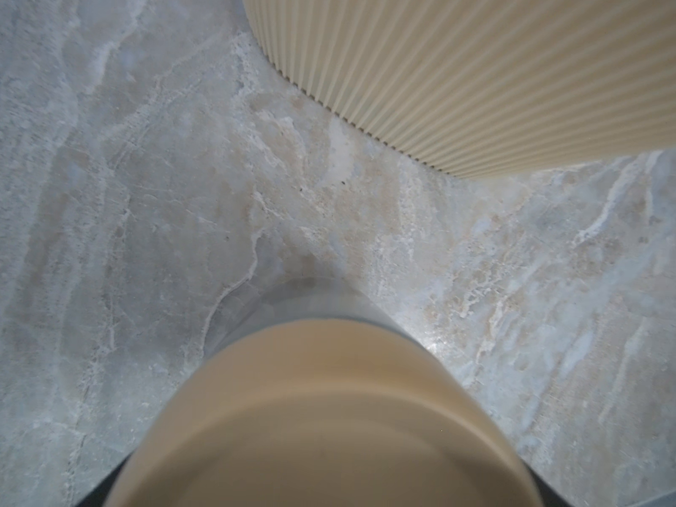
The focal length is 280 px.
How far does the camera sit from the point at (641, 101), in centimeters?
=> 7.9 cm, roughly.
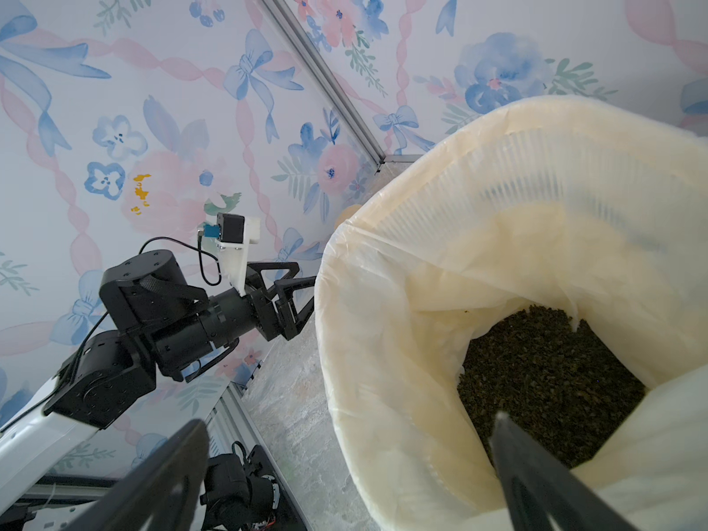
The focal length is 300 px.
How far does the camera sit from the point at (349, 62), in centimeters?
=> 67.6 cm, roughly.
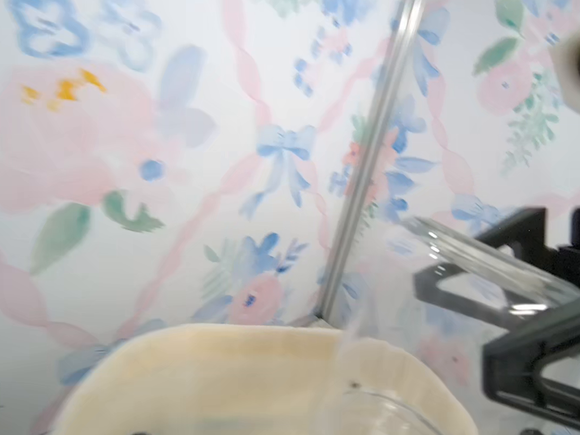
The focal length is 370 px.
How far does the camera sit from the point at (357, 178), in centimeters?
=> 81.9 cm, roughly.
